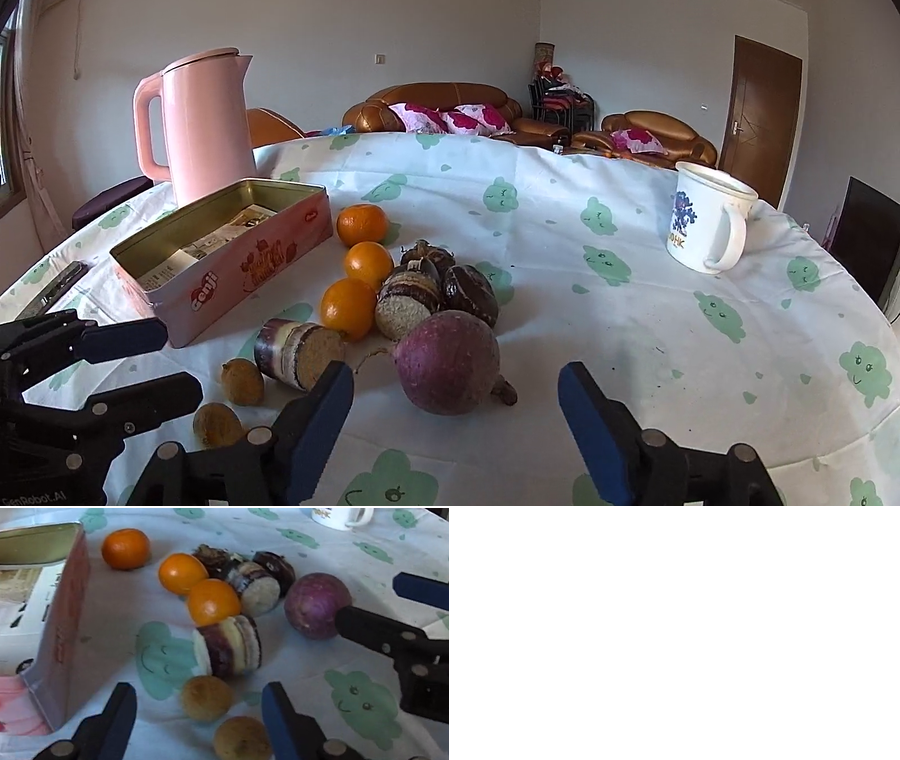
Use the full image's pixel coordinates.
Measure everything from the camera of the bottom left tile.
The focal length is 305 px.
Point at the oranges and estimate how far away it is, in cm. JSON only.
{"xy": [213, 601], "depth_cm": 20.9}
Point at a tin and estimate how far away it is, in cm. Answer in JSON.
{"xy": [57, 614], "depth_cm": 16.7}
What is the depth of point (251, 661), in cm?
17.1
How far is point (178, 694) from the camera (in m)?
0.17
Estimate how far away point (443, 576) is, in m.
0.33
